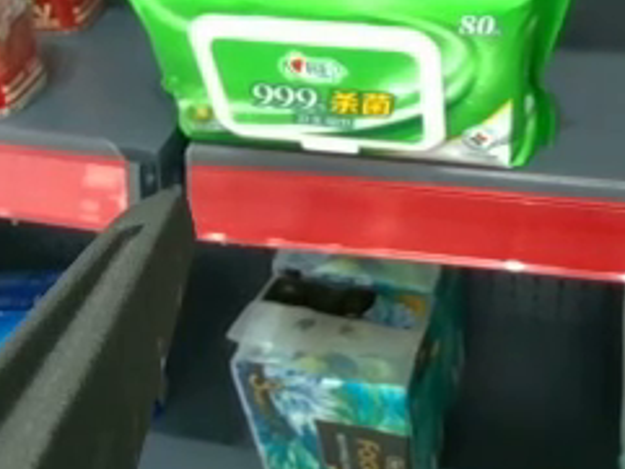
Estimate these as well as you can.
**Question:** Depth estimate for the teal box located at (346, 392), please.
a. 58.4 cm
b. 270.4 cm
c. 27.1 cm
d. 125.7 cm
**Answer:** a

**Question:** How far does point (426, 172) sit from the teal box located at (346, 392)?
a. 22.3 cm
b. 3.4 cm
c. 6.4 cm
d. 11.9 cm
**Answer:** a

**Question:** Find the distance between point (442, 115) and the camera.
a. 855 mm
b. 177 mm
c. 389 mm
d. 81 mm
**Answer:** c

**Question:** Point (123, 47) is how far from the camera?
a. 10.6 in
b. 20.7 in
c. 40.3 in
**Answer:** b

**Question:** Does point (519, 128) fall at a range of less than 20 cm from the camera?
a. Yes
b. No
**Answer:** b

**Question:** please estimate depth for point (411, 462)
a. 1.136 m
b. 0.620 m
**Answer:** b

